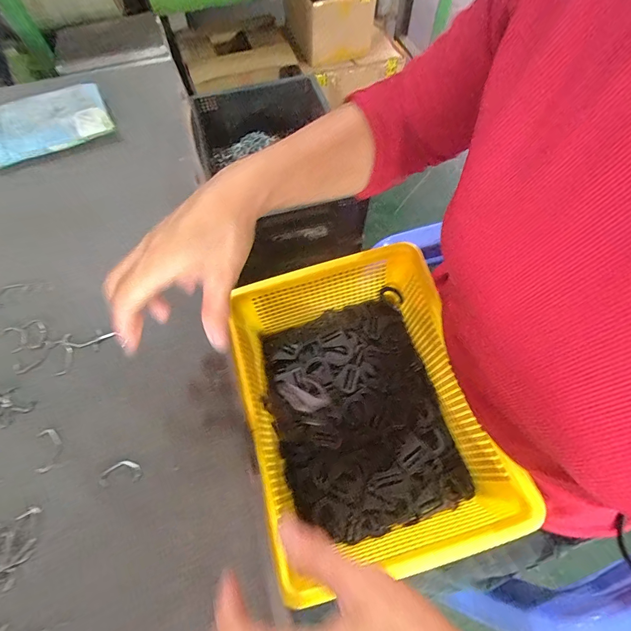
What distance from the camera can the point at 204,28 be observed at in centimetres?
149.5

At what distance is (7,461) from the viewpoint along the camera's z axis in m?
0.298

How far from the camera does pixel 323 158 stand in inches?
10.85

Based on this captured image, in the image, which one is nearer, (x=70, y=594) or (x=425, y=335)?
(x=70, y=594)

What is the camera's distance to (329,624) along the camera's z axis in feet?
0.538

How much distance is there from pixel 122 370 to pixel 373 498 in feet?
0.907

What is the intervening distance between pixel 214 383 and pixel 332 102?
155.3 cm

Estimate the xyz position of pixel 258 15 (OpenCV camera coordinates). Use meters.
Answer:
(-0.271, -1.438, 1.682)

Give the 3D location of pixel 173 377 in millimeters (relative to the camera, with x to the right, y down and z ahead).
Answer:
(-133, 58, 328)

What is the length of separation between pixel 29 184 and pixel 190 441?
0.421 meters

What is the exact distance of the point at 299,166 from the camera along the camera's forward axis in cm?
26.2

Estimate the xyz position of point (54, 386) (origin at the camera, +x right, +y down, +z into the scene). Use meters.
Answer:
(-0.245, 0.066, 0.329)

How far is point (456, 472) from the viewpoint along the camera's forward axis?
0.375 m

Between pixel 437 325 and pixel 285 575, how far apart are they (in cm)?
27.1

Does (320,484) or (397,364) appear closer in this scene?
(320,484)

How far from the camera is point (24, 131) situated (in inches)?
18.55

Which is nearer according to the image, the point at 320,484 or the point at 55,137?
the point at 320,484

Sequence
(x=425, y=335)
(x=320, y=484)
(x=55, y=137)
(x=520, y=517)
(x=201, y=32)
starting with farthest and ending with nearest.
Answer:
(x=201, y=32) → (x=55, y=137) → (x=425, y=335) → (x=320, y=484) → (x=520, y=517)

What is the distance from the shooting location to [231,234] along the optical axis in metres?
0.235

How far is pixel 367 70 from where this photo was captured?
1579 millimetres

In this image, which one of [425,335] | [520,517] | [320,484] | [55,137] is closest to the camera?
[520,517]

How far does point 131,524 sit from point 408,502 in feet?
0.819

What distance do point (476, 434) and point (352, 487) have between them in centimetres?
13.6
